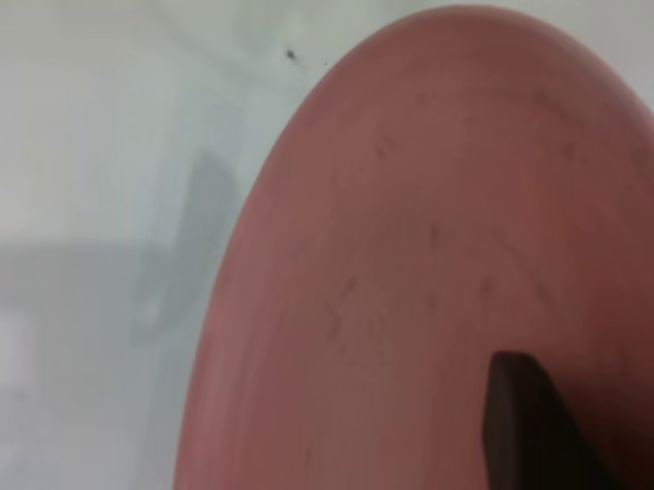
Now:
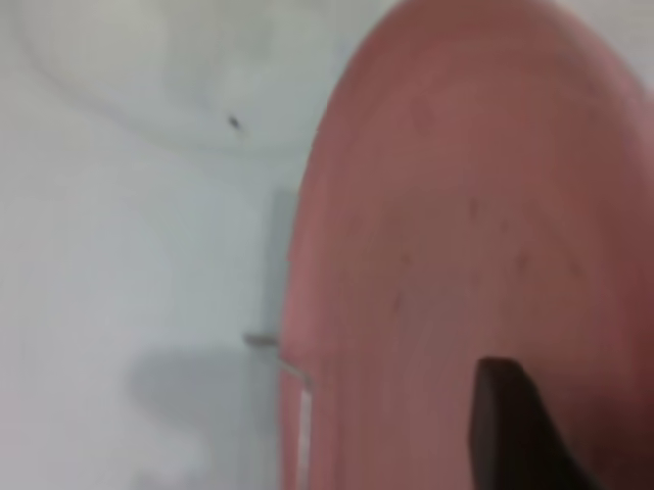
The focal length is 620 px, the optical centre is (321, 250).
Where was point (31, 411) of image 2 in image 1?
[81, 284]
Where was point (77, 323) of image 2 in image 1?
[129, 211]
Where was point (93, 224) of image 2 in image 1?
[152, 123]
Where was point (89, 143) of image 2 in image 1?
[155, 45]
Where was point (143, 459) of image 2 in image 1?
[174, 339]
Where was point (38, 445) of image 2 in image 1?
[85, 315]
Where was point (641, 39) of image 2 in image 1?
[617, 44]
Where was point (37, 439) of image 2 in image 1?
[85, 309]
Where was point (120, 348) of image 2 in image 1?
[164, 240]
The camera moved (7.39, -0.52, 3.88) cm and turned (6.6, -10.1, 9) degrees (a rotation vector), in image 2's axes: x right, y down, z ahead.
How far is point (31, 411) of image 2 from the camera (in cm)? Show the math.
Match in image 1: (81, 284)
Lens distortion: small
Corrected for the turn = (81, 284) rotated by (-6.6, 10.1, -9) degrees = (210, 381)
Shift in x = 210 − 31 = 179 px
Pixels from centre = 210 − 321 = -111 px
Depth = (focal length × move right − pixels from centre × move ahead) / shift = (620 × 7.39 − (-111) × 3.88) / 179 = (4581.8 − (-430.68)) / 179 = 5012.48 / 179 = 28.0 cm
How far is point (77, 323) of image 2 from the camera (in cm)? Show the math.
Match in image 1: (129, 211)
Lens distortion: small
Corrected for the turn = (129, 211) rotated by (-6.6, 10.1, -9) degrees = (245, 304)
Shift in x = 245 − 77 = 168 px
Pixels from centre = 245 − 321 = -76 px
Depth = (focal length × move right − pixels from centre × move ahead) / shift = (620 × 7.39 − (-76) × 3.88) / 168 = (4581.8 − (-294.88)) / 168 = 4876.68 / 168 = 29.0 cm
